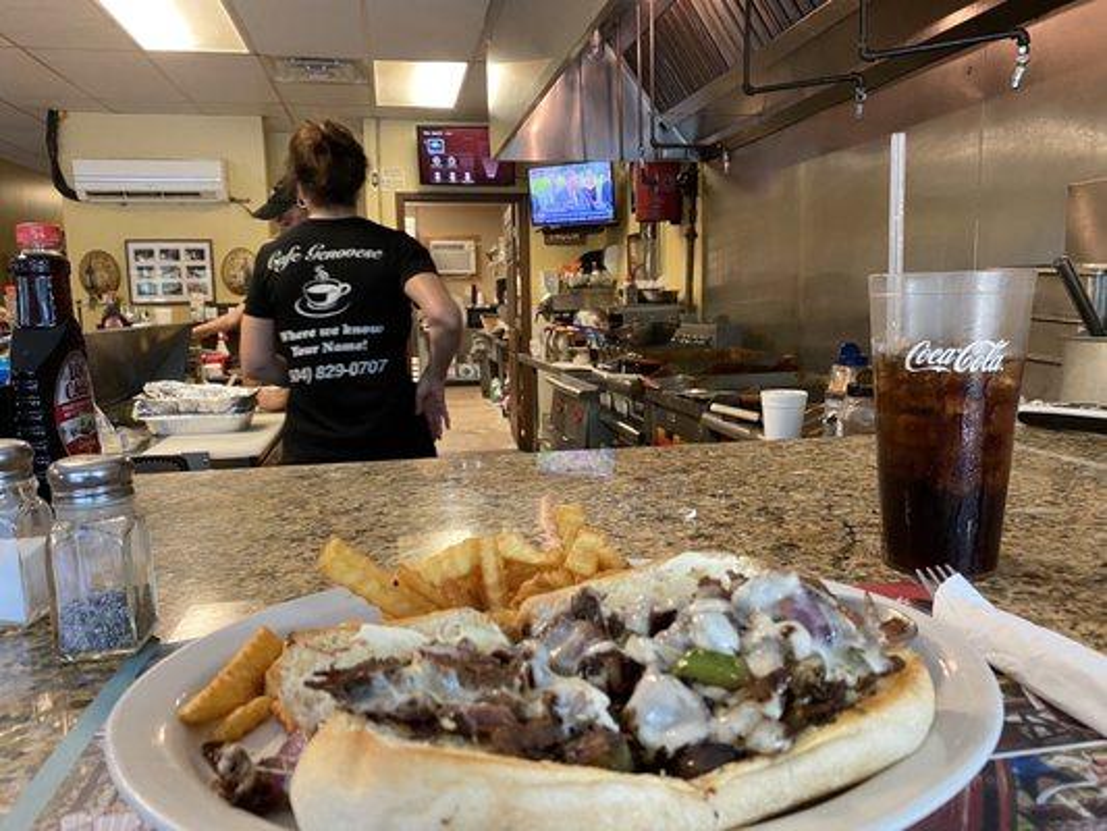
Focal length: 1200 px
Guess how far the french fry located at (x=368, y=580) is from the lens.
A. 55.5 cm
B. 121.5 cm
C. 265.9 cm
A
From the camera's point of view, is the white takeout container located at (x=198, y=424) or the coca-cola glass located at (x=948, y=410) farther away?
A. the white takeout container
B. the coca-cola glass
A
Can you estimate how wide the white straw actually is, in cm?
0.7 cm.
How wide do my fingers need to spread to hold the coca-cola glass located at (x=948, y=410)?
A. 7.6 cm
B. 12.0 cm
A
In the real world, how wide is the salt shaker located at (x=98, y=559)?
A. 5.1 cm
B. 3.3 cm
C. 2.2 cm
A
